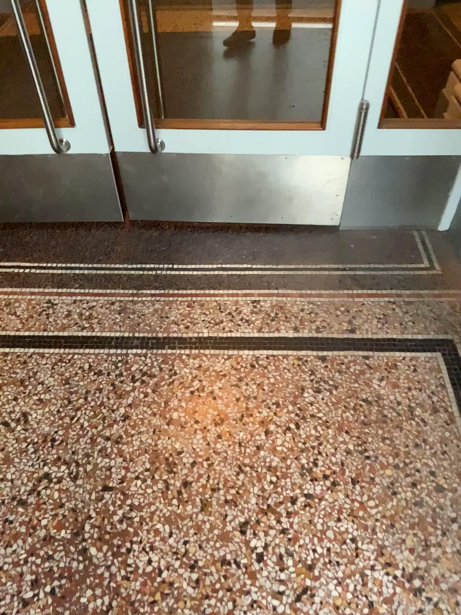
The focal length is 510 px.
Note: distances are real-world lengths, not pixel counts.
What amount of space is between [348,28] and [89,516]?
4.98 ft

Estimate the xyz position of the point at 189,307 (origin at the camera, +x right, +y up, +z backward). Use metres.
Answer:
(-0.14, -0.02, -1.75)

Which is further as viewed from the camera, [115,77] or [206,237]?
[206,237]

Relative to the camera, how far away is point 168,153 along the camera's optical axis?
1.81 meters

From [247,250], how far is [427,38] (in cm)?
186

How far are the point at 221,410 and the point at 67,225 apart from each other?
105 cm

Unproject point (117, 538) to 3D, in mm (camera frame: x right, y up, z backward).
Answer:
(-271, -575, -1235)

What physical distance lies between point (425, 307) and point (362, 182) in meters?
0.50

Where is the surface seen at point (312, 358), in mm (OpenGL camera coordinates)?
(258, -178, -1589)

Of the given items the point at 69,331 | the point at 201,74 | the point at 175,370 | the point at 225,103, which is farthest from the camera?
the point at 201,74

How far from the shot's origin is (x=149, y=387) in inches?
60.2

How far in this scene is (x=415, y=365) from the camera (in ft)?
5.13

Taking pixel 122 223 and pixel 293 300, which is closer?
pixel 293 300

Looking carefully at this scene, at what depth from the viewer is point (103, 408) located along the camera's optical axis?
1.48m

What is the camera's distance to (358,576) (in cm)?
117

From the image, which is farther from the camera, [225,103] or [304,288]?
[225,103]

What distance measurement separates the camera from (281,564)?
1.19 metres

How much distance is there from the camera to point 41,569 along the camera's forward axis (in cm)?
120

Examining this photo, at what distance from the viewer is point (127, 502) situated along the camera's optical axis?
1.29 metres

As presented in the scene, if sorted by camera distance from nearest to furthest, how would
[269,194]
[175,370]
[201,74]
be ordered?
1. [175,370]
2. [269,194]
3. [201,74]

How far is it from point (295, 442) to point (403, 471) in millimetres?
289

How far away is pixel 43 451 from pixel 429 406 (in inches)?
43.1

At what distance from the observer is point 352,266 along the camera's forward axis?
6.14 feet
